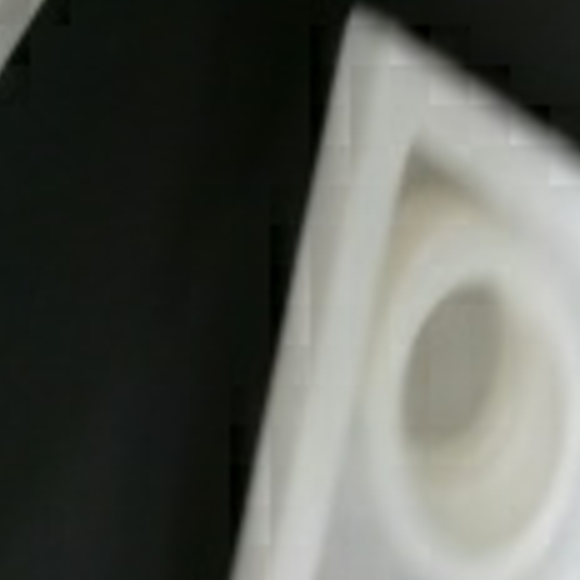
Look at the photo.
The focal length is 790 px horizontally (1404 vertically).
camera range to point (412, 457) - 14.2 cm
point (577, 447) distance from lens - 14.4 cm
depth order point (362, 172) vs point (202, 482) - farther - Point (202, 482)
